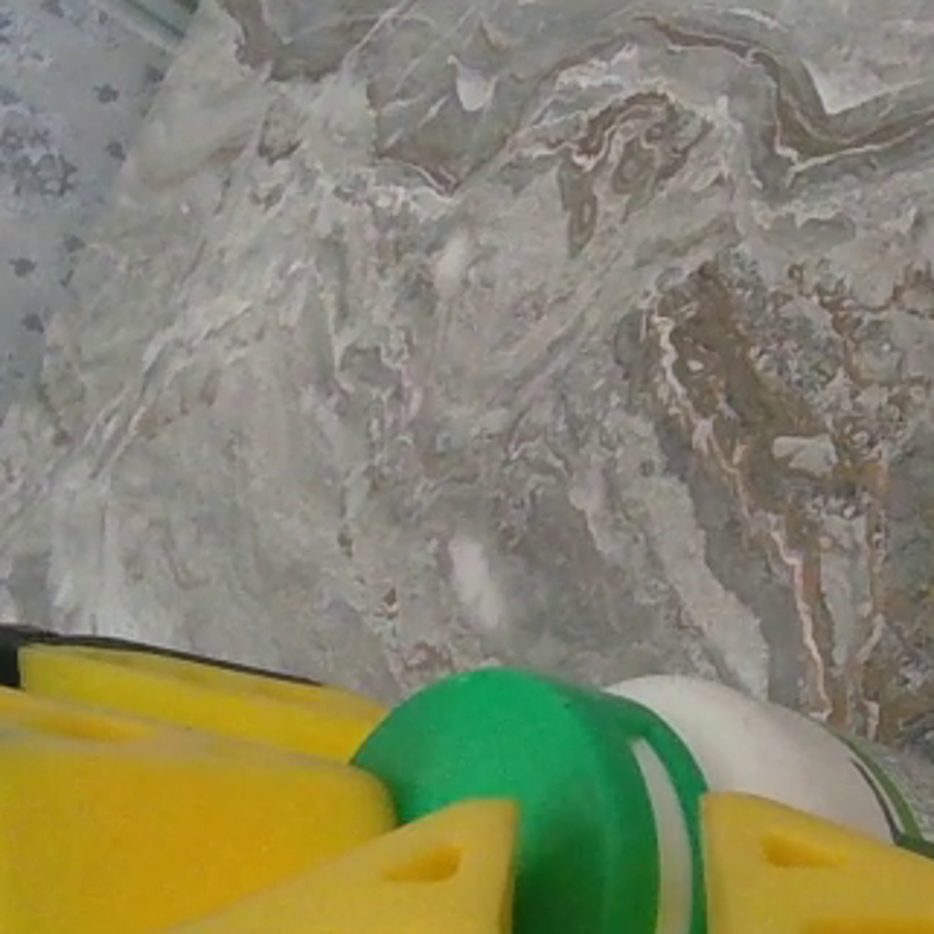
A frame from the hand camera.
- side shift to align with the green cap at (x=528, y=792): 0.7 centimeters to the left
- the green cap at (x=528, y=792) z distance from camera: 9.6 centimeters
